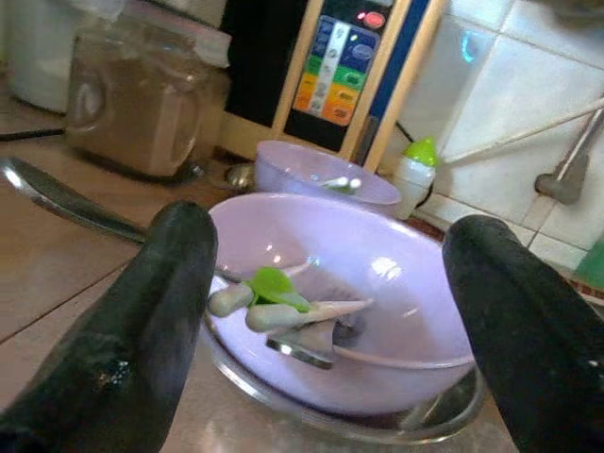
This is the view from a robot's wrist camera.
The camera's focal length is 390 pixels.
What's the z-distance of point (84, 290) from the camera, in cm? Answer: 20.5 centimeters
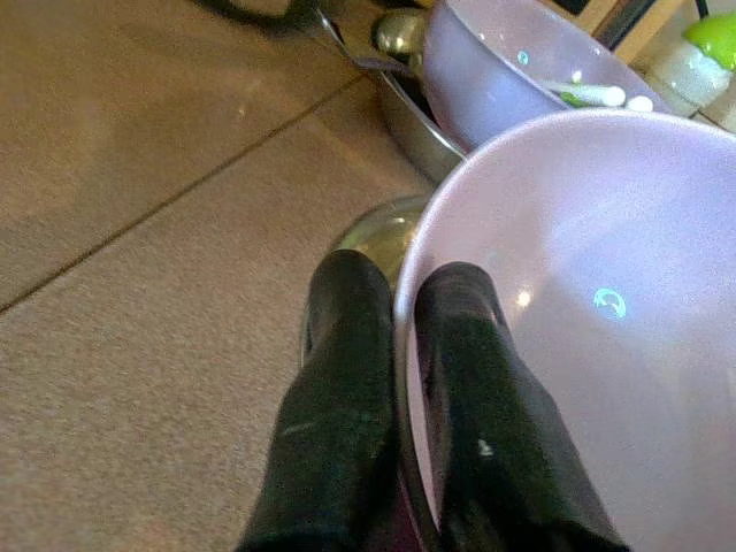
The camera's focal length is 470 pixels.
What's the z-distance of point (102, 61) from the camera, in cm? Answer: 19.1 centimeters
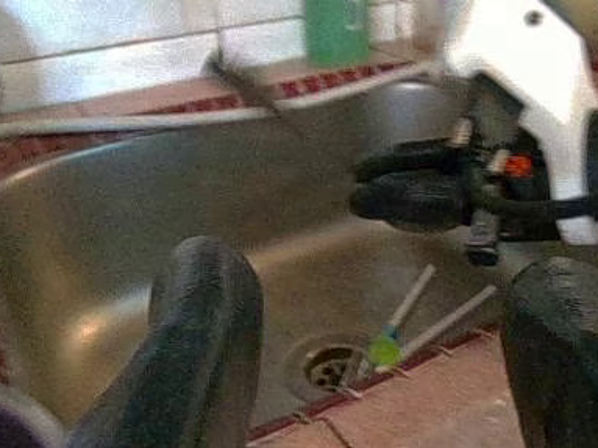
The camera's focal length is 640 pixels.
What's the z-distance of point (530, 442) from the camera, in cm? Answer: 8.9 centimeters
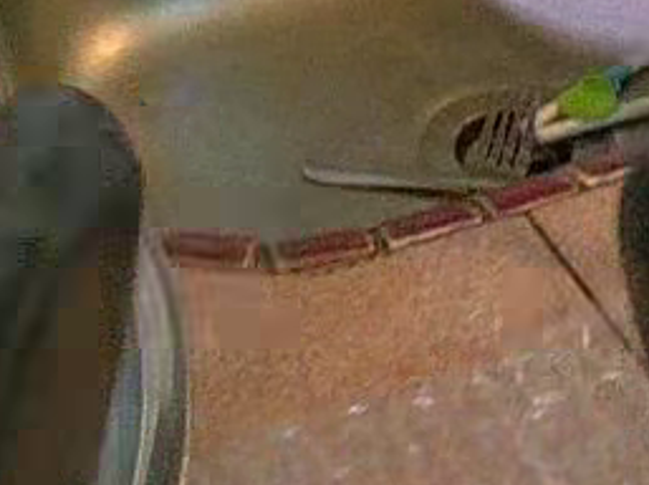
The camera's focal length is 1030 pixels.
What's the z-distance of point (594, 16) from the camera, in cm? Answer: 28.0 centimeters
